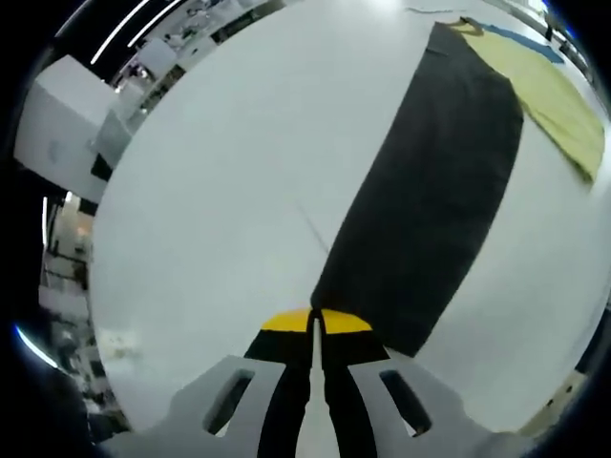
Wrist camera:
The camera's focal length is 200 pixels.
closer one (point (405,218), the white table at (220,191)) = point (405,218)
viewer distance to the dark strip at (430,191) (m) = 0.124
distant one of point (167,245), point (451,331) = point (167,245)
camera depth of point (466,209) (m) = 0.110
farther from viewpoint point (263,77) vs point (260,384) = point (263,77)
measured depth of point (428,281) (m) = 0.111
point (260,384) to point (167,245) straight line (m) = 0.238
